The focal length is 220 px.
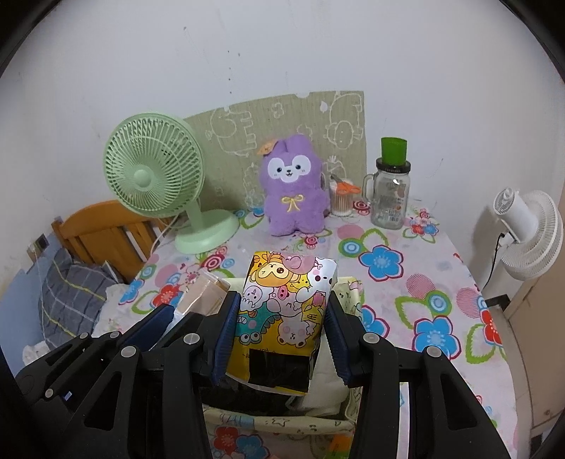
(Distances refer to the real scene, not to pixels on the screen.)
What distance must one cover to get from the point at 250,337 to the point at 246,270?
0.304 metres

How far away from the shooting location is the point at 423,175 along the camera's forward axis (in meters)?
0.474

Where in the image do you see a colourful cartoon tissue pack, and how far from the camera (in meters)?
(282,300), 0.106 meters

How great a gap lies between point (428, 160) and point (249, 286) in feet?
1.890

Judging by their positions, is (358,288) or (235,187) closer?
(358,288)

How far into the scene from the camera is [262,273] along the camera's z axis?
0.118 meters

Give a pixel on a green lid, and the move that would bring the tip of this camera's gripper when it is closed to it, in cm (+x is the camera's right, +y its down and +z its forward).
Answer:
[393, 151], offset (20.6, -20.2, 20.6)

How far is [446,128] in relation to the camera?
38.2 centimetres

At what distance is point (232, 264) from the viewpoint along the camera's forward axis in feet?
1.373

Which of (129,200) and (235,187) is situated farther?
(235,187)

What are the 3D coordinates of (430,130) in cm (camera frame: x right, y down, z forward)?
(38.0, -28.2, 39.9)

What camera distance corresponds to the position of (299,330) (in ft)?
0.315

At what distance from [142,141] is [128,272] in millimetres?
781

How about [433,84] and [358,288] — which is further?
[433,84]

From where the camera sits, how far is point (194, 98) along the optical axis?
0.420 meters

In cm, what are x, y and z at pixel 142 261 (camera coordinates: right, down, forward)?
(-59.2, 8.4, 79.2)

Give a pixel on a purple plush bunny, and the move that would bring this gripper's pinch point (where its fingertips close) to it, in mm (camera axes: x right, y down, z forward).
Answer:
[291,186], offset (20, -146, 295)

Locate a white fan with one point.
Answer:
[530, 230]

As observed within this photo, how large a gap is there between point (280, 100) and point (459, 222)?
652mm

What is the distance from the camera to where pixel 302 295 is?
0.106 m

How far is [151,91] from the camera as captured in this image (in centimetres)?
39.9
